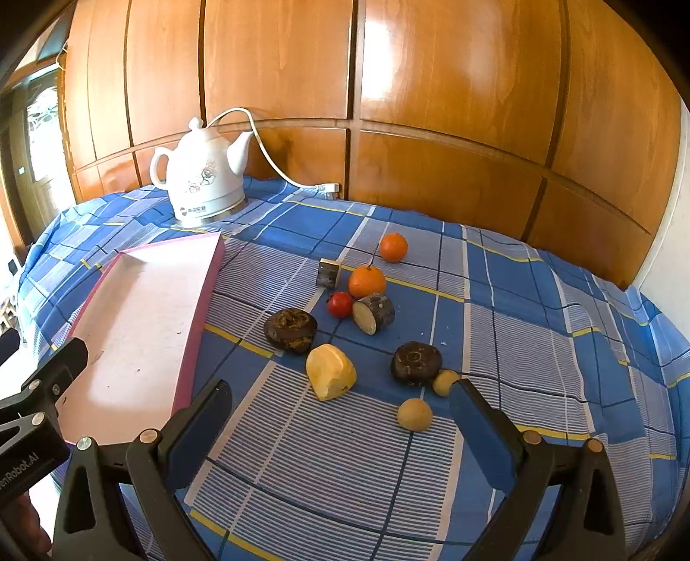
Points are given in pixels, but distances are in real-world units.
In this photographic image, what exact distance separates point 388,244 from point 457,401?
265 millimetres

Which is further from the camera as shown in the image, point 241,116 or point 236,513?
point 241,116

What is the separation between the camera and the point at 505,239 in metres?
0.42

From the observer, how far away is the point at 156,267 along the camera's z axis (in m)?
0.31

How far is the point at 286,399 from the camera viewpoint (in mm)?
199

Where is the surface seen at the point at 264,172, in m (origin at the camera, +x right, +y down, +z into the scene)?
(-0.170, -0.293, 0.534)

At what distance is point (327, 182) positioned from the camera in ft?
1.67

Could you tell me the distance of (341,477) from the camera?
154 millimetres

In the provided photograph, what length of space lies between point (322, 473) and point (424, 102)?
0.52 m

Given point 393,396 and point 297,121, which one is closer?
point 393,396

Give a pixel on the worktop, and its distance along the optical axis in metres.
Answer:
[518,302], 0.298 metres

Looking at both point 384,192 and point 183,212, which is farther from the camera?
point 384,192

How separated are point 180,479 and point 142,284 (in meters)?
0.33

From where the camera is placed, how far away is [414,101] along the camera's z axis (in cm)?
34.9

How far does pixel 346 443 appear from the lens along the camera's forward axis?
174 mm

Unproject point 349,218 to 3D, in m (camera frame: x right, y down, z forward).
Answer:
(0.018, -0.139, 0.431)

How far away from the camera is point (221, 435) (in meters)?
0.17

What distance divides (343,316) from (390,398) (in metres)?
0.09
